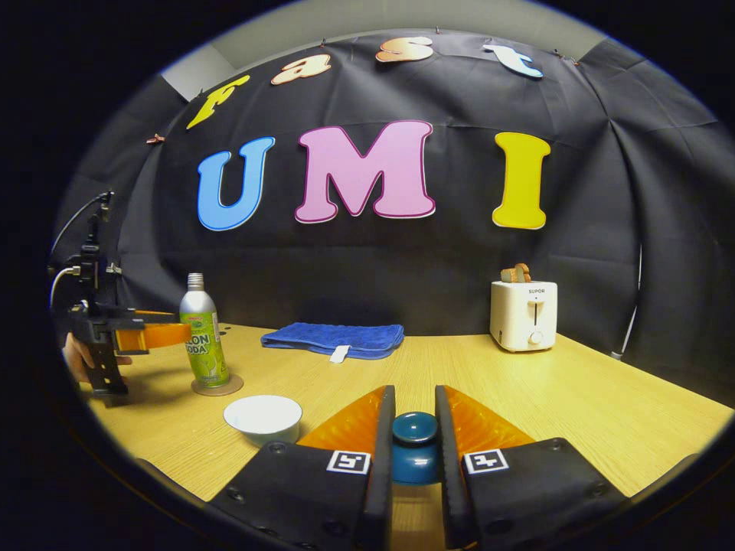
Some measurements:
Question: What is the depth value of the surface at x=426, y=265, in metres?
Answer: 0.658

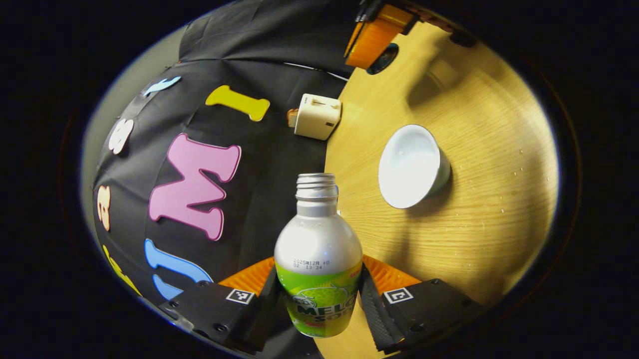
Question: What is the depth value of the surface at x=396, y=284, in metres?
Answer: 0.074

